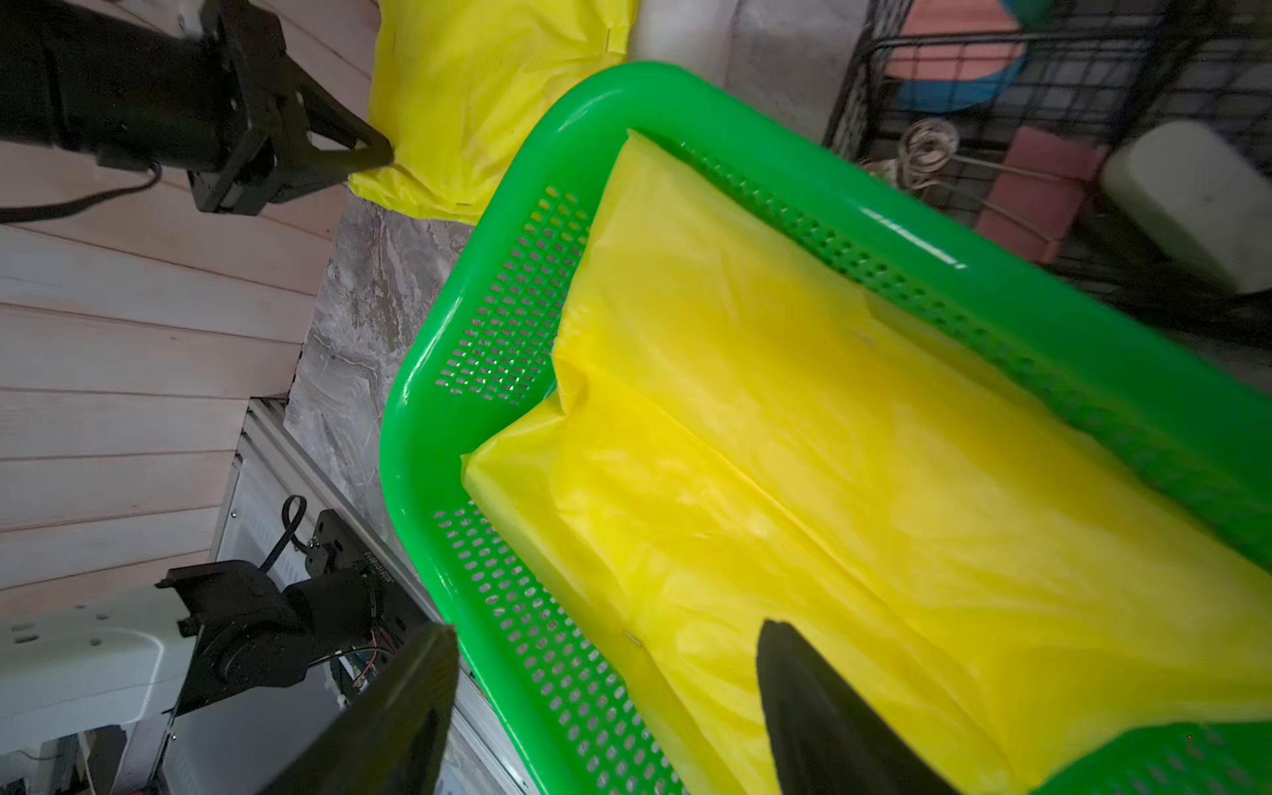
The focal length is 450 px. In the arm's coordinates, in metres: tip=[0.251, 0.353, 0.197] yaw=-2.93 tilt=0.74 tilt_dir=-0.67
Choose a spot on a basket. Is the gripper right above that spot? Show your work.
Basket: at (414, 414)
Going straight down, the gripper lands at: (759, 535)
Gap right in the picture: about -0.181 m
Gap up in the picture: about 0.052 m
Picture right, in the arm's axes = (cos(yaw), sin(yaw)) = (cos(-2.93), sin(-2.93)) = (-0.978, -0.210)
Picture up, in the arm's axes = (-sin(yaw), cos(yaw)) = (0.210, -0.978)
Move = gap right * picture right + gap up * picture up = -0.181 * (-0.978, -0.210) + 0.052 * (0.210, -0.978) = (0.188, -0.013) m
Goal = tip + move = (0.251, 0.353) + (0.188, -0.013) = (0.439, 0.340) m
Distance to move = sqrt(0.188^2 + (-0.013)^2) = 0.188 m
Lined up (within 0.02 m)? 0.188 >= 0.02, so no
